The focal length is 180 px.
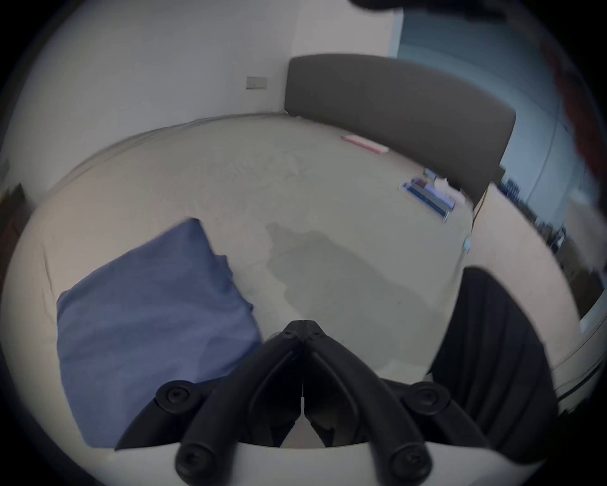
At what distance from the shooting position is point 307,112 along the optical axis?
105.4 centimetres

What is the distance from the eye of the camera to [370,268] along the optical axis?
22.7cm

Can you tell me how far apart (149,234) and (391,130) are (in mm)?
1012

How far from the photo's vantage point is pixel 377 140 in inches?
31.78

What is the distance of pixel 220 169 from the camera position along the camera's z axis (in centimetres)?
35.8

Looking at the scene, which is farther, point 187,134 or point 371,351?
point 187,134

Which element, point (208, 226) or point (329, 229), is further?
point (329, 229)

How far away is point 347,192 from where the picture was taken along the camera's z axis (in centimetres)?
35.9

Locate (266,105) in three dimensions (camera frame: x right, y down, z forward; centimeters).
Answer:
(-29.7, -109.4, 113.3)

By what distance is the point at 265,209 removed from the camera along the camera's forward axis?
27.7cm

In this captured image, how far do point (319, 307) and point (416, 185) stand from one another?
19.84 inches

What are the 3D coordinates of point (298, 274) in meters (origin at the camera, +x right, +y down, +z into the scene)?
(-0.006, 0.036, 0.204)

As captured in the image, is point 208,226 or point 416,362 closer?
point 416,362

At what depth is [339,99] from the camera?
83.4 cm

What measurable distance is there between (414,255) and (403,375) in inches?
7.35

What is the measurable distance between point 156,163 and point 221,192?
0.325 metres

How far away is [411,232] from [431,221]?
103mm

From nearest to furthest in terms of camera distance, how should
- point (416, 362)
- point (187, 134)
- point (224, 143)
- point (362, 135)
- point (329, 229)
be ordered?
1. point (416, 362)
2. point (329, 229)
3. point (224, 143)
4. point (187, 134)
5. point (362, 135)

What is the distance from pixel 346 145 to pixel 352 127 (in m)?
0.362

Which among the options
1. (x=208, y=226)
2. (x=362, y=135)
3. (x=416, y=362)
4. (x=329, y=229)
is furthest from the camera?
(x=362, y=135)

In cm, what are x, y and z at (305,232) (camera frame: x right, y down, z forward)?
(0.2, -1.6, 25.4)

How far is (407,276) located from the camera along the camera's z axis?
226 millimetres

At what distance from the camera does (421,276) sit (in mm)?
229
